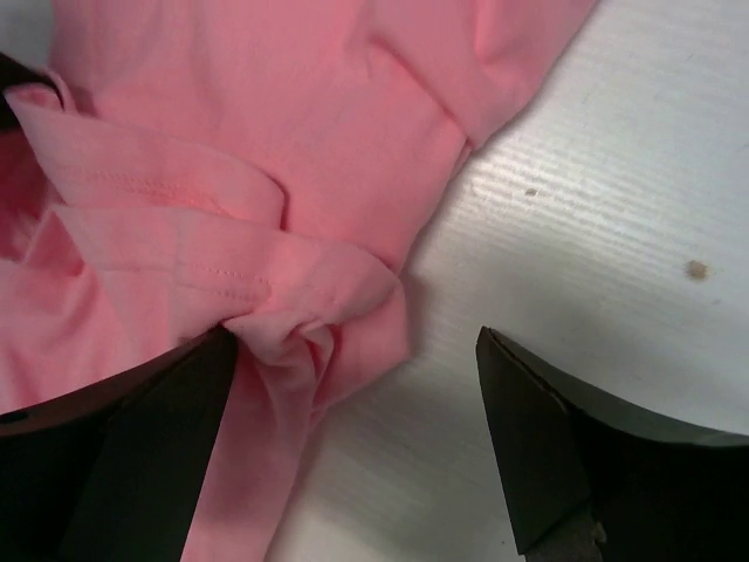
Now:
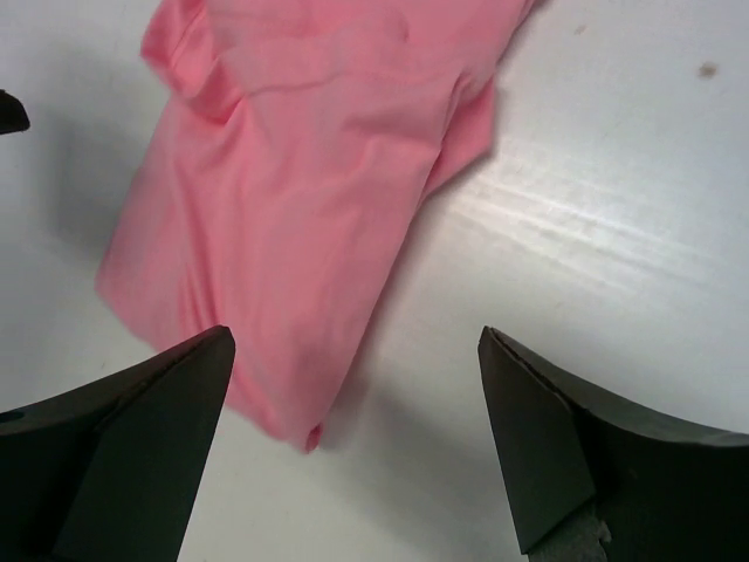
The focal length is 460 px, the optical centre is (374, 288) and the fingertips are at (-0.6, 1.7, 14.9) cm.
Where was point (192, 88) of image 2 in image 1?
[19, 255]
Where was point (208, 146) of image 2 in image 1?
[52, 321]
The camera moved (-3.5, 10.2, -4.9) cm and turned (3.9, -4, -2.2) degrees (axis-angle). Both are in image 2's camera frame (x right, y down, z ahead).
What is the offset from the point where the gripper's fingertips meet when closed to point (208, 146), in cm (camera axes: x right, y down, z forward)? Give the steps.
In image 1: (52, 321)
Lens distortion: small
With the camera's turn undone = (52, 321) rotated by (-3.9, 4, 2.2) degrees = (94, 339)
Shift in y = 339 - 146 = 193 px
Pixels from centre = 339 - 288 = 51 px
Depth = (focal length * move down - pixels from centre * move ahead) / shift = (460 * 10.2 - 51 * (-4.9)) / 193 = (4692 - (-249.9)) / 193 = 4941.9 / 193 = 25.6 cm
Right of the camera = (x - centre x) * depth / focal length = (208 - 374) * 25.6 / 460 = -9.2 cm
Down from the camera = (y - centre y) * depth / focal length = (146 - 288) * 25.6 / 460 = -7.9 cm
From the fingertips = (right, down, depth) - fingertips = (-9.2, -7.9, 25.6) - (-0.6, 1.7, 14.9) = (-8.6, -9.6, 10.7) cm
Between the fingers? no
